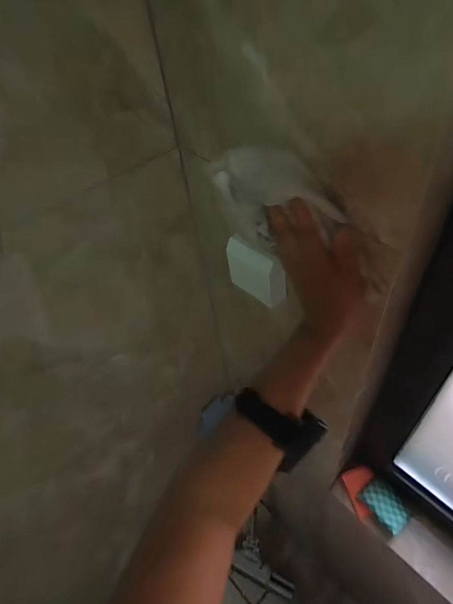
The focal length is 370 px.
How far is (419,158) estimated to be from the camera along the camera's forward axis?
0.275 m

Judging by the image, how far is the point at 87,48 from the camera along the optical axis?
1.220 feet

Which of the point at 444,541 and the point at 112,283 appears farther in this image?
the point at 444,541

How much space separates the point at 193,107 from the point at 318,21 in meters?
0.215

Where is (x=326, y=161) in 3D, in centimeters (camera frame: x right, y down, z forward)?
(9.8, -13.8, 34.2)

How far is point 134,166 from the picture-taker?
0.498m

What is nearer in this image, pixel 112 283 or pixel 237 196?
pixel 237 196

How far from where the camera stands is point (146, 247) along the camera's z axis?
0.599m

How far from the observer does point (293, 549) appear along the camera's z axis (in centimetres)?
151.7

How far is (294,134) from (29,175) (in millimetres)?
288

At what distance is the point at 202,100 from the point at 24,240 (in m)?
0.267

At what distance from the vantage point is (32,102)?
37.2 centimetres

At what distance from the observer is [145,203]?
0.548 metres

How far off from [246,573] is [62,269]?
1475mm

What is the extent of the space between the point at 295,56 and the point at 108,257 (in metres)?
0.379

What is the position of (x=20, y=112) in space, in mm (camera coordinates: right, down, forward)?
(-205, -190, 370)

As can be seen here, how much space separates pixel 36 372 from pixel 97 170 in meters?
0.311

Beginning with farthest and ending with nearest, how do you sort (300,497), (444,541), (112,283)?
(300,497)
(444,541)
(112,283)

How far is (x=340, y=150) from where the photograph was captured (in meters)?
0.323

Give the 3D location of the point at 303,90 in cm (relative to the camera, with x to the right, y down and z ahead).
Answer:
(7.0, -19.3, 31.3)

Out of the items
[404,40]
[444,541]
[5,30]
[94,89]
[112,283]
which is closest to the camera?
[404,40]

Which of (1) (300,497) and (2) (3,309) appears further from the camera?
(1) (300,497)

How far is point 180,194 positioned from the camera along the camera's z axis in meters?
0.571
